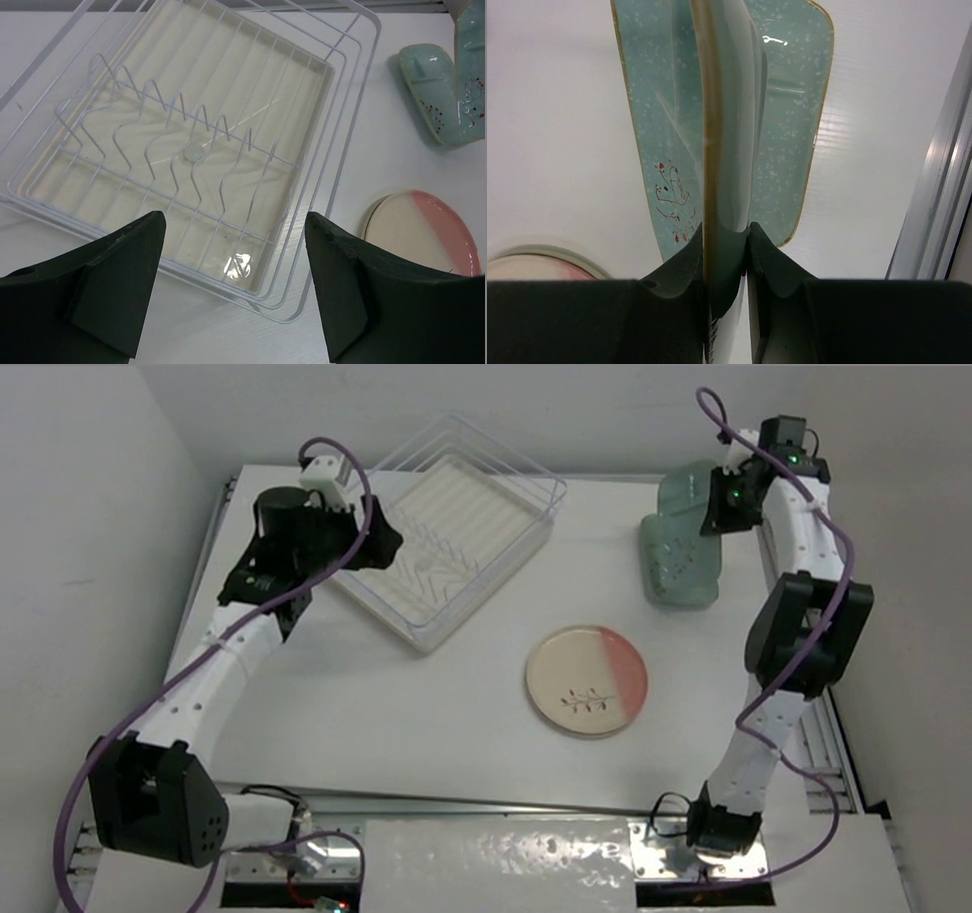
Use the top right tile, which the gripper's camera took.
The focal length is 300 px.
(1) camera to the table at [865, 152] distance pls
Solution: 27.6 centimeters
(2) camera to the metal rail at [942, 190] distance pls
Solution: 29.2 centimeters
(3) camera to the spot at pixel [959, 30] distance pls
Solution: 24.6 centimeters
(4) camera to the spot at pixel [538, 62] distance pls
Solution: 27.9 centimeters
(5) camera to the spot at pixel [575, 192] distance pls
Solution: 30.9 centimeters
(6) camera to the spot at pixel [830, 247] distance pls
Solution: 30.2 centimeters
